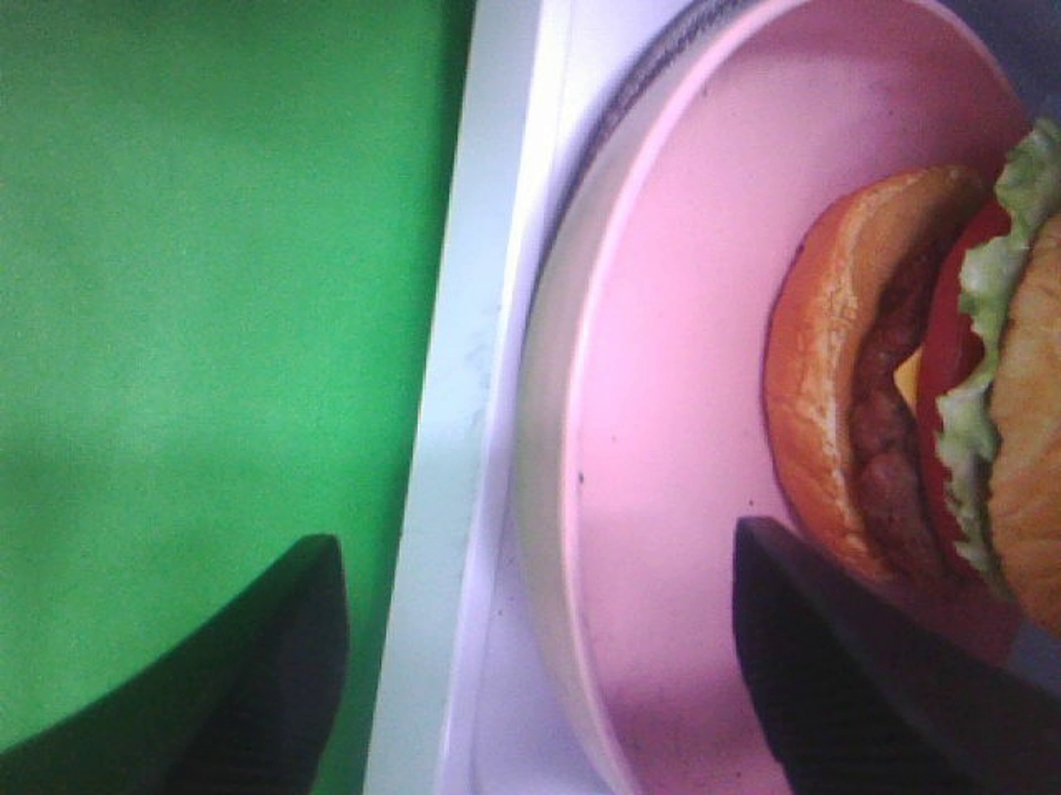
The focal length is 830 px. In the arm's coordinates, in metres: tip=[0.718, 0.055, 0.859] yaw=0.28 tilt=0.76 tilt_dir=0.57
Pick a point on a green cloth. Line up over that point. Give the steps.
Green cloth: at (201, 249)
Going straight down, the gripper lands at: (256, 457)
Offset right in the picture ≈ -0.008 m
Offset up in the picture ≈ 0.045 m
Picture right, in the arm's axes = (cos(yaw), sin(yaw)) = (cos(0.28), sin(0.28)) = (0.961, 0.276)
Picture up, in the arm's axes = (-sin(yaw), cos(yaw)) = (-0.276, 0.961)
Move = offset right * picture right + offset up * picture up = -0.008 * (0.961, 0.276) + 0.045 * (-0.276, 0.961) = (-0.020, 0.041) m
Goal = tip + move = (0.718, 0.055) + (-0.020, 0.041) = (0.698, 0.096) m
Distance to move = sqrt((-0.020)^2 + 0.041^2) = 0.046 m
Already lined up (within 0.02 m)? 0.046 >= 0.02, so no
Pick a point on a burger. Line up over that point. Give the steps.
Burger: at (904, 373)
Going straight down, the gripper lands at: (256, 457)
Offset right in the picture ≈ 0.106 m
Offset up in the picture ≈ 0.019 m
Picture right, in the arm's axes = (cos(yaw), sin(yaw)) = (cos(0.28), sin(0.28)) = (0.961, 0.276)
Picture up, in the arm's axes = (-sin(yaw), cos(yaw)) = (-0.276, 0.961)
Move = offset right * picture right + offset up * picture up = 0.106 * (0.961, 0.276) + 0.019 * (-0.276, 0.961) = (0.097, 0.048) m
Goal = tip + move = (0.718, 0.055) + (0.097, 0.048) = (0.815, 0.103) m
Distance to move = sqrt(0.097^2 + 0.048^2) = 0.108 m
Already lined up (within 0.02 m)? 0.108 >= 0.02, so no
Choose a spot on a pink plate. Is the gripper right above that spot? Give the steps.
Pink plate: at (663, 416)
Going straight down, the gripper lands at: (256, 457)
Offset right in the picture ≈ 0.079 m
Offset up in the picture ≈ 0.005 m
Picture right, in the arm's axes = (cos(yaw), sin(yaw)) = (cos(0.28), sin(0.28)) = (0.961, 0.276)
Picture up, in the arm's axes = (-sin(yaw), cos(yaw)) = (-0.276, 0.961)
Move = offset right * picture right + offset up * picture up = 0.079 * (0.961, 0.276) + 0.005 * (-0.276, 0.961) = (0.075, 0.027) m
Goal = tip + move = (0.718, 0.055) + (0.075, 0.027) = (0.793, 0.082) m
Distance to move = sqrt(0.075^2 + 0.027^2) = 0.080 m
Lined up (within 0.02 m)? 0.080 >= 0.02, so no
